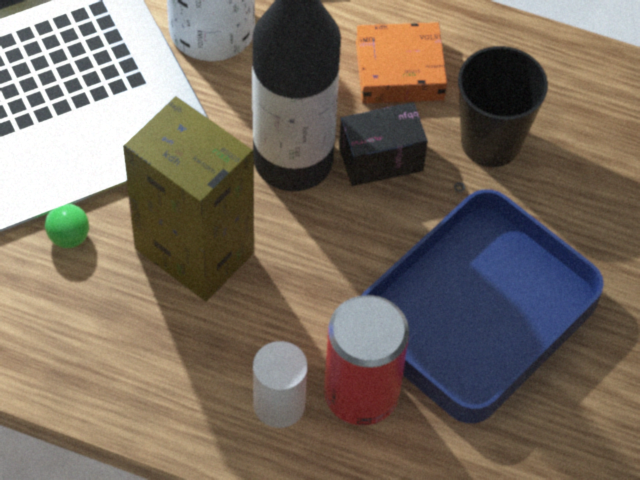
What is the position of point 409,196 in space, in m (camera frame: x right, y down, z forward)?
(0.084, -0.041, 1.649)

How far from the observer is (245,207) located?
152.8 cm

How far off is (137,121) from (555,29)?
426 mm

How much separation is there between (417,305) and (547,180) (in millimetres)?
187

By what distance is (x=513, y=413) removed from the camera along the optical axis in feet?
5.05

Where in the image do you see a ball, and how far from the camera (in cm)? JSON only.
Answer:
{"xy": [67, 226], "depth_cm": 157.9}

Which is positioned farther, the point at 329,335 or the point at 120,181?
the point at 120,181

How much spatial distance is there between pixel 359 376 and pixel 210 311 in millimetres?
196

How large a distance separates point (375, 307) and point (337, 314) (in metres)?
0.03

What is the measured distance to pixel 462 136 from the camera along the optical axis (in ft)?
5.44

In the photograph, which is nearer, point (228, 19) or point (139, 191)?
point (139, 191)

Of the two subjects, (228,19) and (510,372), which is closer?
(510,372)

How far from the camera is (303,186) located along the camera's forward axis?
1.64 metres

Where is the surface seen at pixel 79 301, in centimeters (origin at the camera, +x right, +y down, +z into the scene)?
(-21.6, 5.5, 158.3)

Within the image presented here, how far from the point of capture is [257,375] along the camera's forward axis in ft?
4.81

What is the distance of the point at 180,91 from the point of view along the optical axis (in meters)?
1.69

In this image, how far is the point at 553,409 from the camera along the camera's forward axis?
1.54 meters

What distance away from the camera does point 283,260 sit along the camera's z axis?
1.61 metres
